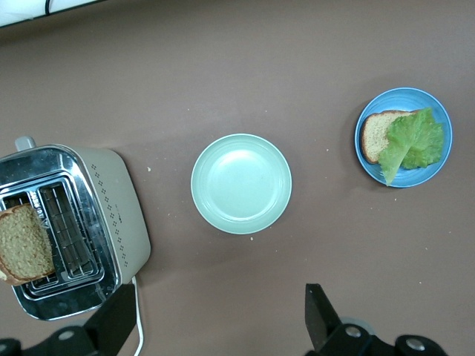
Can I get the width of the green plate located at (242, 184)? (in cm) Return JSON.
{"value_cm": 20.0}
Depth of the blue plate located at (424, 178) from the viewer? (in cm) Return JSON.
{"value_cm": 58.1}
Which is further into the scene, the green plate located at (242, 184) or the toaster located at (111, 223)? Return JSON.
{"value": "green plate"}
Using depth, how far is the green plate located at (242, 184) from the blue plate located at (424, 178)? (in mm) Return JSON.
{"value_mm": 372}
